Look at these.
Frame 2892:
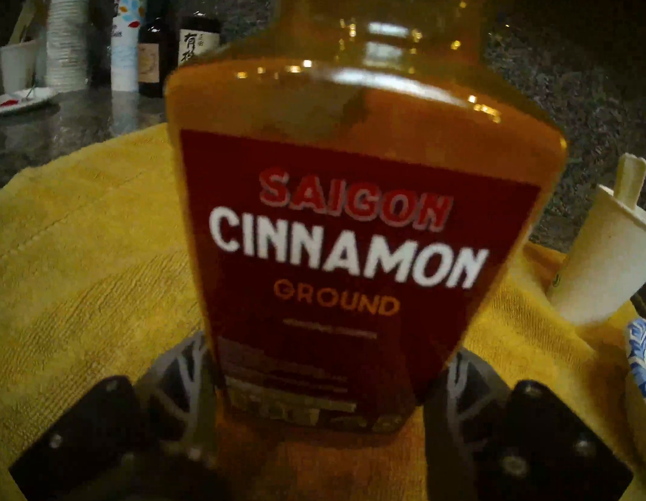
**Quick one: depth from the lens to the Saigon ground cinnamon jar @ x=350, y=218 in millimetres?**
About 53 millimetres

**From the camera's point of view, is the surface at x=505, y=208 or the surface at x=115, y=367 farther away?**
The surface at x=115, y=367

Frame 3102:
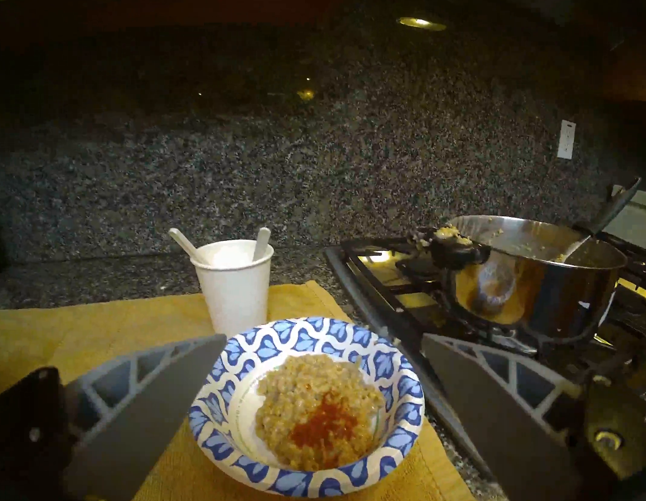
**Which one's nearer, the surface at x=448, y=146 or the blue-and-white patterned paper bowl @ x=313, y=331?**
The blue-and-white patterned paper bowl @ x=313, y=331

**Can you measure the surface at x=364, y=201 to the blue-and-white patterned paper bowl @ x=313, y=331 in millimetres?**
About 449 millimetres

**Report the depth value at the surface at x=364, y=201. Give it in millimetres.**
About 688 millimetres

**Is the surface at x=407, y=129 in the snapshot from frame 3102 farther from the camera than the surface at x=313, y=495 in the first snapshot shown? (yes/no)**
Yes

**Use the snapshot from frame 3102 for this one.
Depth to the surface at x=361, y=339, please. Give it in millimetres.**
About 286 millimetres

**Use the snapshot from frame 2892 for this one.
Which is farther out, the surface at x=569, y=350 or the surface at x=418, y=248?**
The surface at x=569, y=350

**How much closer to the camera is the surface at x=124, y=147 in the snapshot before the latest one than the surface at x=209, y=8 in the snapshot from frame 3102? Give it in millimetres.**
137 millimetres

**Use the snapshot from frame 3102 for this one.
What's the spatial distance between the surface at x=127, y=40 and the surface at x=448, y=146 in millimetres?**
About 727 millimetres

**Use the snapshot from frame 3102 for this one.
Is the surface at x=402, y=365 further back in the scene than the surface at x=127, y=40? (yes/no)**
No

